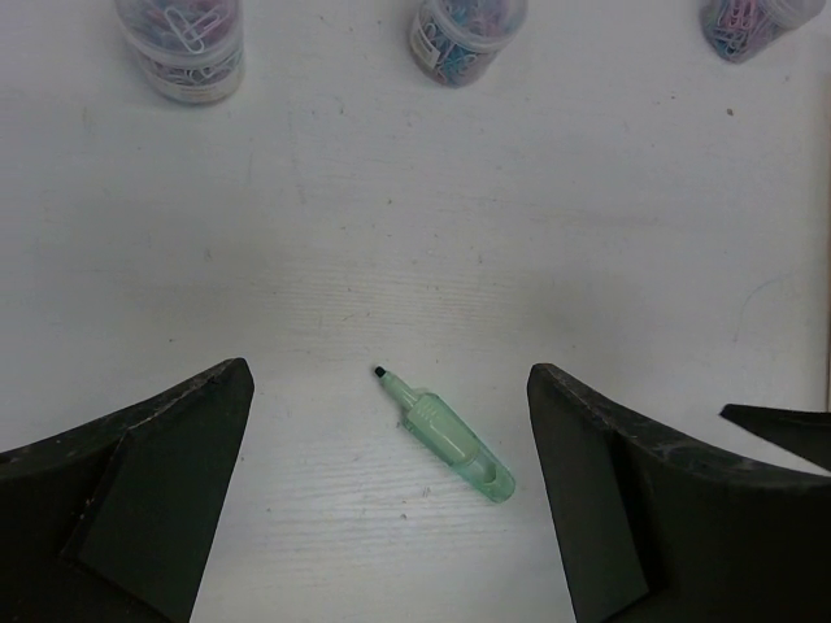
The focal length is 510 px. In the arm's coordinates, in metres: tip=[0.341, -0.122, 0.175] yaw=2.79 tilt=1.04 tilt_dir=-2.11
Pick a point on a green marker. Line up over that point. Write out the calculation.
Green marker: at (431, 421)
Spot straight below the gripper: (316, 377)
Error right in the image ≈ 0.068 m
Error up in the image ≈ -0.025 m
Image right, in the arm's axes = (cos(yaw), sin(yaw)) = (cos(2.79), sin(2.79)) = (-0.939, 0.344)
Image up, in the arm's axes = (-sin(yaw), cos(yaw)) = (-0.344, -0.939)
Move = error right × image right + error up × image up = 0.068 × (-0.939, 0.344) + (-0.025) × (-0.344, -0.939) = (-0.055, 0.047) m
New position = tip + move = (0.341, -0.122) + (-0.055, 0.047) = (0.286, -0.075) m
Distance to move = √((-0.055)² + 0.047²) = 0.072 m
Lined up before moving (within 0.02 m)? 0.072 ≥ 0.02, so no
